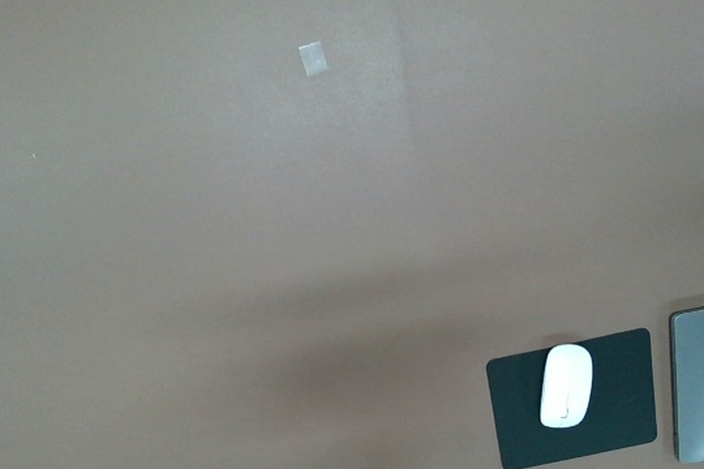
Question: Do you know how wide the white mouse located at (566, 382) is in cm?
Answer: 5.7 centimetres

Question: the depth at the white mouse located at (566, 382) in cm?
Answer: 61.7 centimetres

